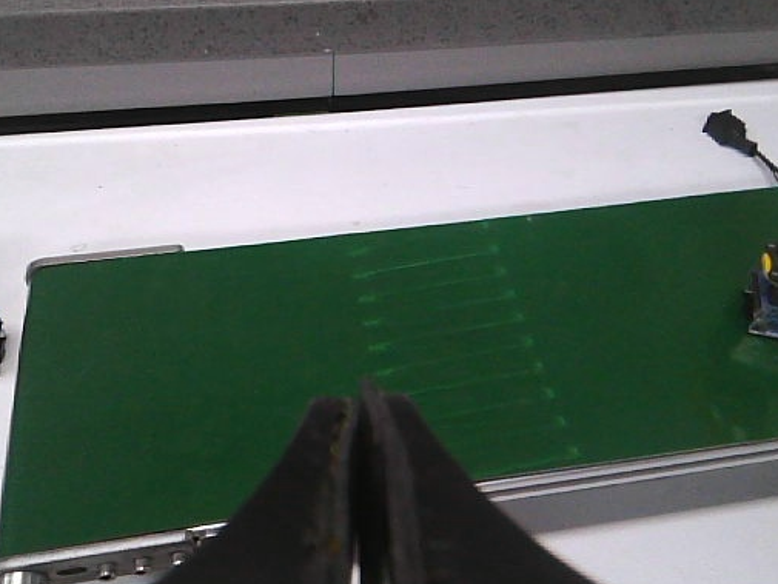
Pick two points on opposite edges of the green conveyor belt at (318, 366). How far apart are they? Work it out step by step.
True span ≈ 35.1 cm
Edges: (14, 413), (739, 302)
Span in pixels = sqrt((739 - 14)^2 + (413 - 302)^2) = 733 px
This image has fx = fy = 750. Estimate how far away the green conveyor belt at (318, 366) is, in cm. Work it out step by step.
Distance from the camera = focal length * true span / span in pixels = 750 * 35.1 / 733 = 35.9 cm
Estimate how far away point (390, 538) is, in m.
0.09
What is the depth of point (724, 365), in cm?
36.0
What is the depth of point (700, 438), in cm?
33.7
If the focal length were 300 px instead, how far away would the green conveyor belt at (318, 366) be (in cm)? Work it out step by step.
Distance from the camera = focal length * true span / span in pixels = 300 * 35.1 / 733 = 14.4 cm
